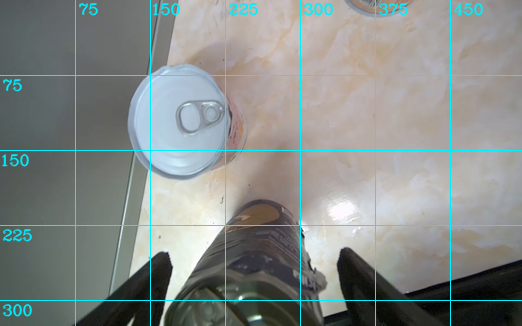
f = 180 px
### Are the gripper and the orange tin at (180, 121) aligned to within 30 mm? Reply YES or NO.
NO

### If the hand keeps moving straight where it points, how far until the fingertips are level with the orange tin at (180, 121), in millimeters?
61 mm

